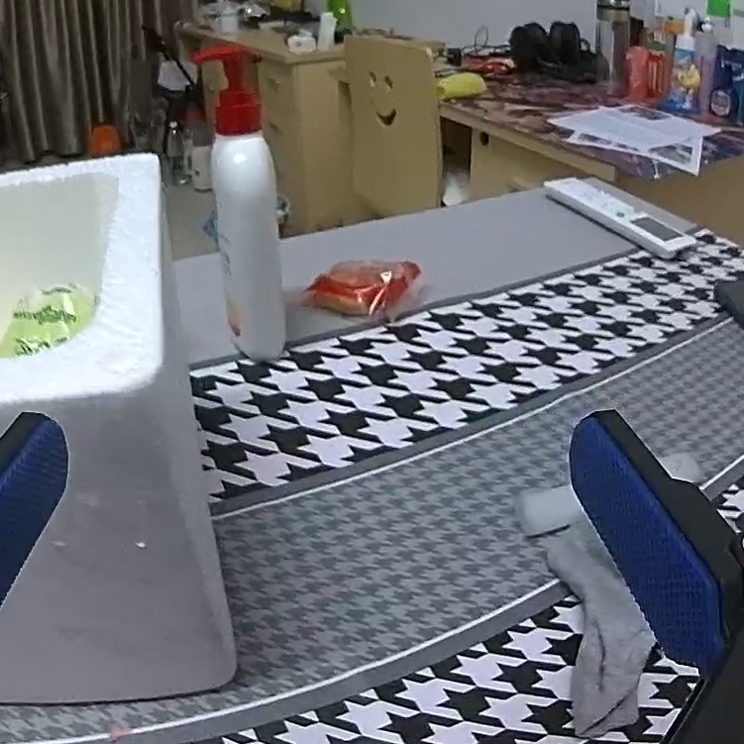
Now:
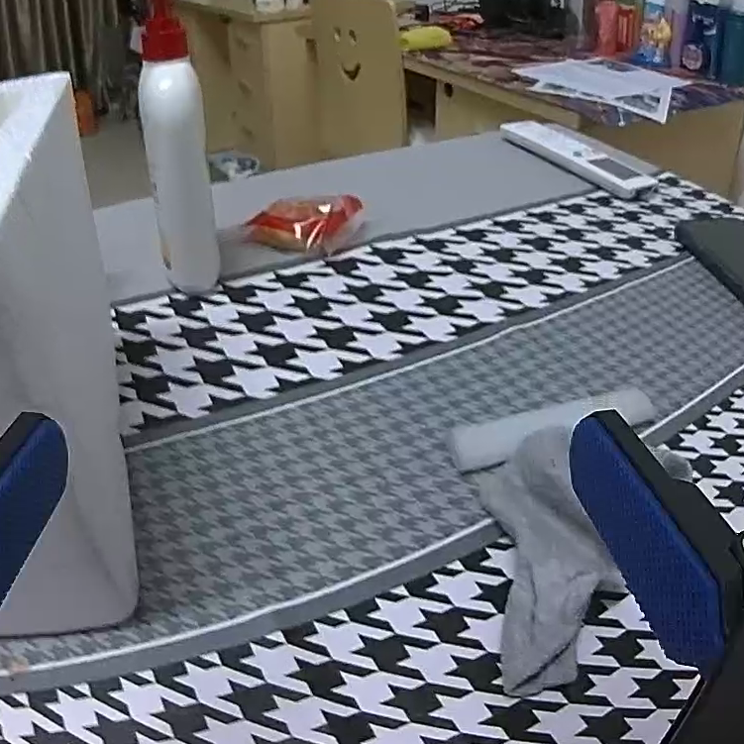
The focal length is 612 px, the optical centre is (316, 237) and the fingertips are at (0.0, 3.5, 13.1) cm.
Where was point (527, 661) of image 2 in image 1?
[596, 707]
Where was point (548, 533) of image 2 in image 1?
[613, 594]
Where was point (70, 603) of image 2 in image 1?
[172, 669]
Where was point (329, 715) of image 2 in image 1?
out of view
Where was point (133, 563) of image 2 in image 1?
[230, 630]
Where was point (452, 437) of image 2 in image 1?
[520, 503]
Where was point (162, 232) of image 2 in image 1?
[230, 300]
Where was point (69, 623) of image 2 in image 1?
[170, 688]
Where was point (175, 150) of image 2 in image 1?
[249, 224]
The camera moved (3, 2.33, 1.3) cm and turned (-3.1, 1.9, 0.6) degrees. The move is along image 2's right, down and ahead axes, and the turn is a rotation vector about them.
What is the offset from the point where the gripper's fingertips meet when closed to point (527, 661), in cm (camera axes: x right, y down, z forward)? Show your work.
Match in image 1: (596, 707)
Lens distortion: too large to triangulate
Depth by eye ≈ 15.3 cm
Right of the camera ≈ 6.8 cm
Down from the camera ≈ 13.6 cm
Offset = (right, down, depth) - fingertips = (6.8, 13.6, 15.3) - (0.0, 3.5, 13.1) = (6.8, 10.1, 2.2) cm
Would the fingertips close on that exact spot? no
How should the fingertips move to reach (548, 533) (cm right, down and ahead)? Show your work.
Match in image 1: (613, 594)
Lens distortion: too large to triangulate
Depth by eye ≈ 19.2 cm
Right of the camera ≈ 8.4 cm
Down from the camera ≈ 10.7 cm
Offset = (right, down, depth) - fingertips = (8.4, 10.7, 19.2) - (0.0, 3.5, 13.1) = (8.4, 7.2, 6.1) cm
Would the fingertips close on that exact spot? no
